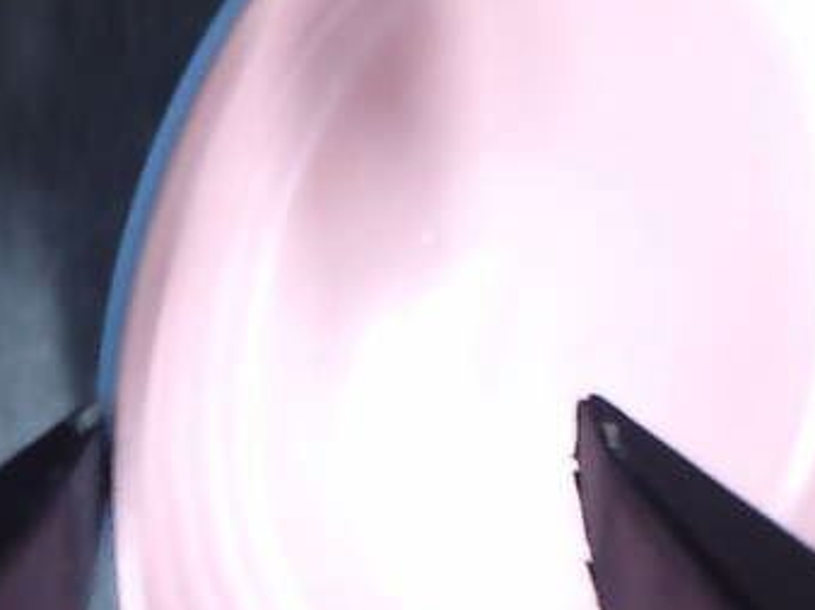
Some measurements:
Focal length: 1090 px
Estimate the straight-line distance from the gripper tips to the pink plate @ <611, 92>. 9.5 centimeters
